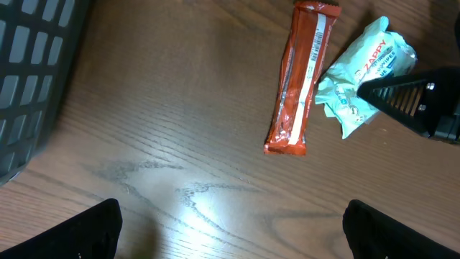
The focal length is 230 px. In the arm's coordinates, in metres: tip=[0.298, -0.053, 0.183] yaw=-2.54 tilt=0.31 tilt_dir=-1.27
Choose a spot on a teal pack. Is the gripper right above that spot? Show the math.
Teal pack: at (379, 57)
Going straight down, the gripper lands at: (215, 132)
Offset right in the image ≈ 0.175 m
Offset up in the image ≈ 0.089 m
Image right, in the arm's axes = (cos(yaw), sin(yaw)) = (cos(-2.54), sin(-2.54)) = (-0.824, -0.566)
Image up, in the arm's axes = (-sin(yaw), cos(yaw)) = (0.566, -0.824)
Move = offset right · image right + offset up · image up = 0.175 · (-0.824, -0.566) + 0.089 · (0.566, -0.824) = (-0.094, -0.172) m
Target = tip + move = (0.298, -0.053) + (-0.094, -0.172) = (0.204, -0.225) m
Length of the move = √((-0.094)² + (-0.172)²) = 0.196 m
Lined up (within 0.02 m)? 0.196 ≥ 0.02, so no
